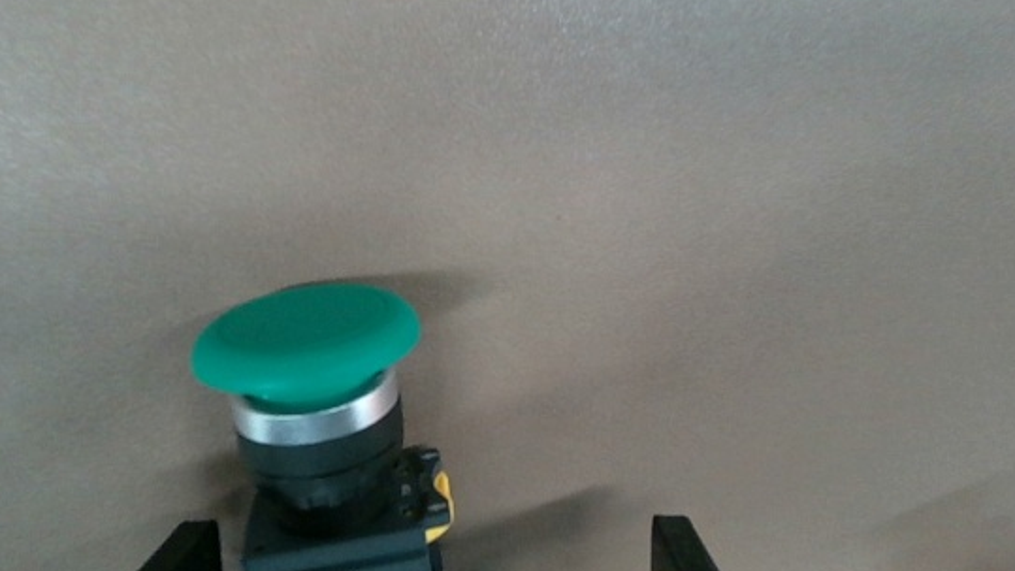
**Question:** How long is the green-capped button in actual size, in cm?
**Answer:** Approx. 3.8 cm

